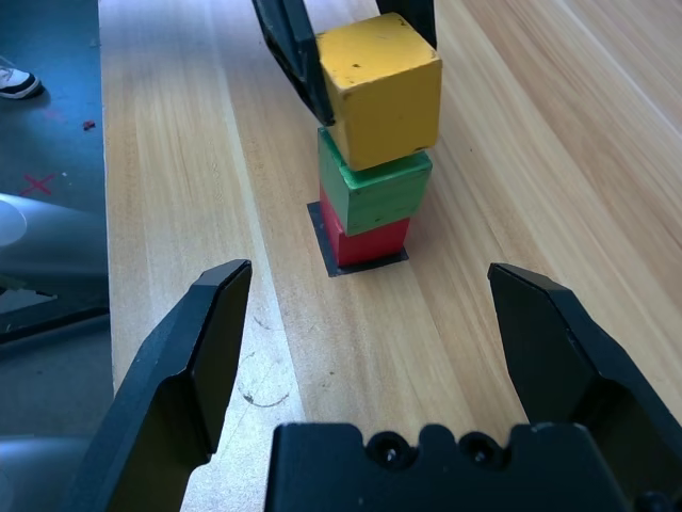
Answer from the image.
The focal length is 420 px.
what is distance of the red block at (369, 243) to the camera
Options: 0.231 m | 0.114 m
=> 0.231 m
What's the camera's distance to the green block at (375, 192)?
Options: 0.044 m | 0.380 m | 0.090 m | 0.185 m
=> 0.185 m
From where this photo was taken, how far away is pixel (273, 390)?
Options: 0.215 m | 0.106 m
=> 0.215 m
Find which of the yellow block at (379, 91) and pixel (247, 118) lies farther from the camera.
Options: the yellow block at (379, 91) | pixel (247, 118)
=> pixel (247, 118)
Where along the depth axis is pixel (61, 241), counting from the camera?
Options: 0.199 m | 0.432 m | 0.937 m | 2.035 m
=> 0.432 m
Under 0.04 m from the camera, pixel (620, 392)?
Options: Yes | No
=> No
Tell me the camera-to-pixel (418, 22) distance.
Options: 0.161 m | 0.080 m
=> 0.161 m
